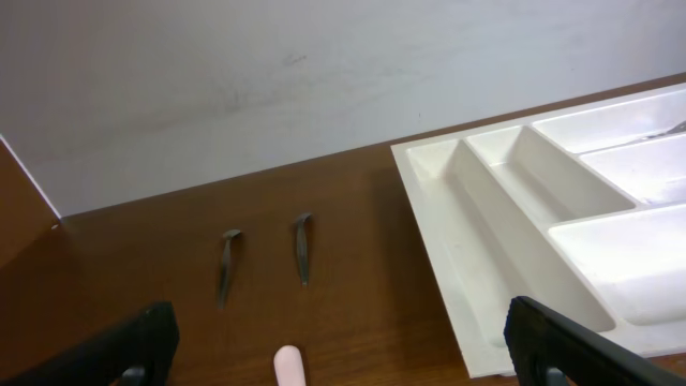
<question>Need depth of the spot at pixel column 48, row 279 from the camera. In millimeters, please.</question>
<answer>477mm</answer>
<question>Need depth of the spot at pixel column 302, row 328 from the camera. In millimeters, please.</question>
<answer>309mm</answer>
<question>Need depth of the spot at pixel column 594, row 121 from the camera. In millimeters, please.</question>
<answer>442mm</answer>
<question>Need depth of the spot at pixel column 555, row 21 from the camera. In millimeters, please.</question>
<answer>553mm</answer>
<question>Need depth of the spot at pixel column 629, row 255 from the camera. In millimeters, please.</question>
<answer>275mm</answer>
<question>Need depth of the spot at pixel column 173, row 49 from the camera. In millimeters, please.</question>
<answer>546mm</answer>
